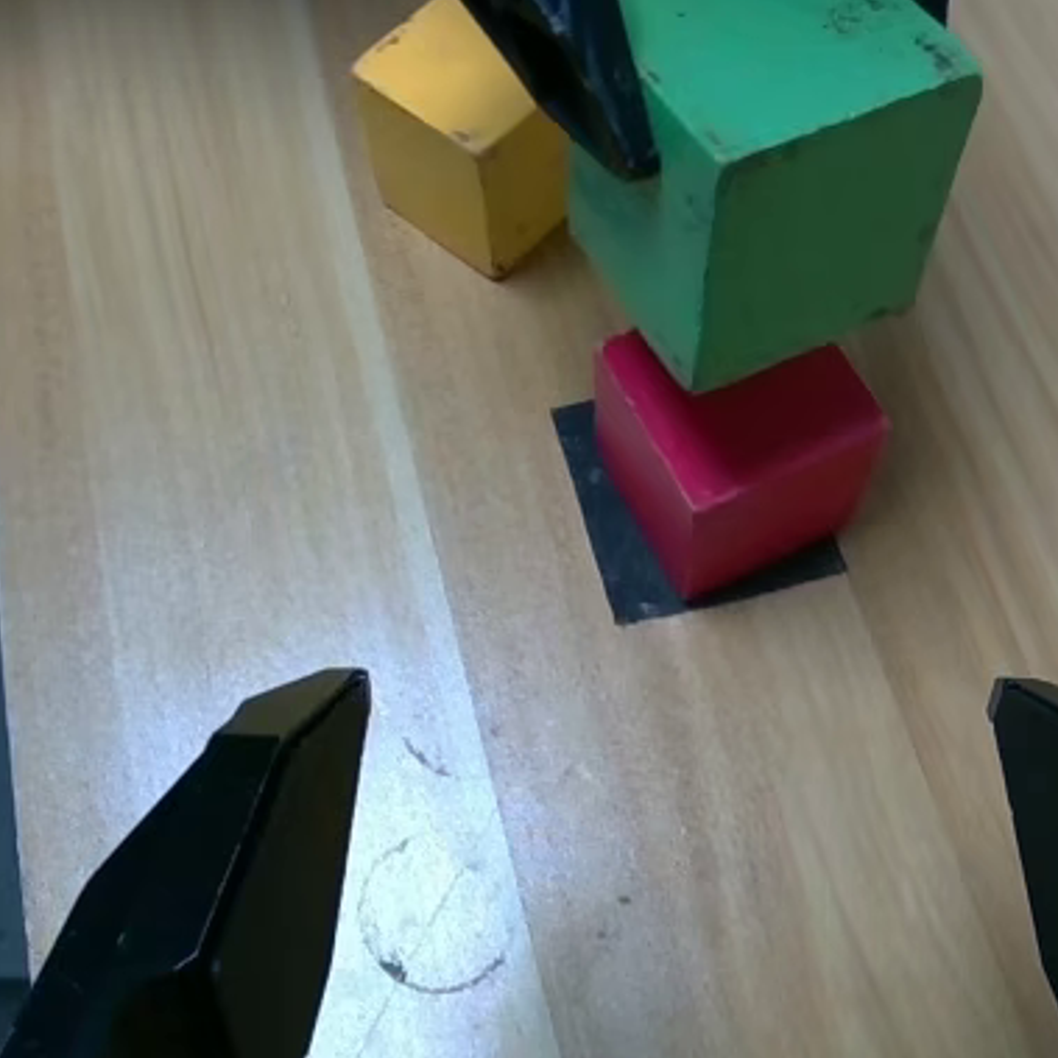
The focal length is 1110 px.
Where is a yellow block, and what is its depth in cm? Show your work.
Pixel: (470, 163)
Edges: (378, 44), (535, 244)
Apparent size = sqrt((535 - 378)^2 + (244 - 44)^2) = 254 px
Physical size: about 5.2 cm
Depth = focal length * physical size / apparent size = 1110 * 5.2 / 254 = 22.7 cm
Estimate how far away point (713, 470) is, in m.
0.190
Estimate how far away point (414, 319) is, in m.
0.246
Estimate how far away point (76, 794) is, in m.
0.206
